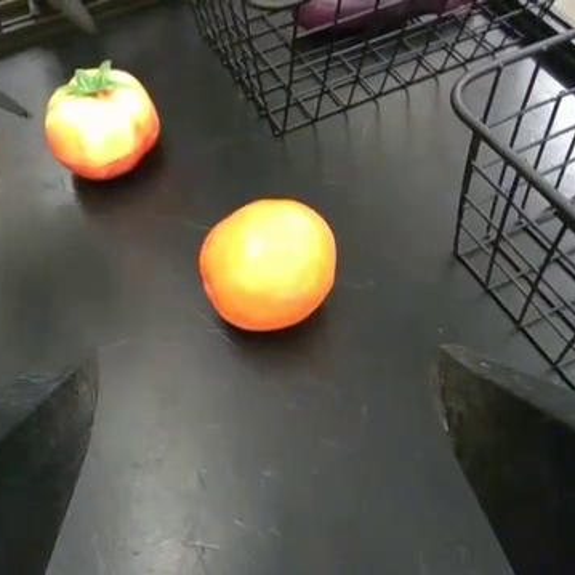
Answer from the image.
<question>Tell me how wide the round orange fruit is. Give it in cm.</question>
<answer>8 cm</answer>
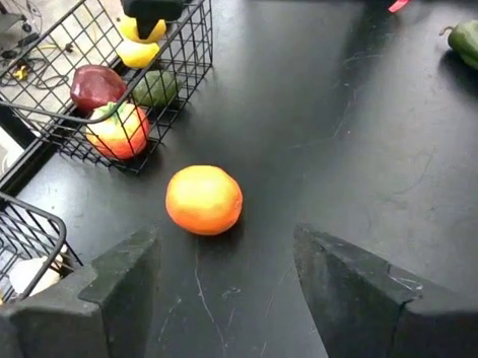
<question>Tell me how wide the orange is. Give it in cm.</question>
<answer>8 cm</answer>
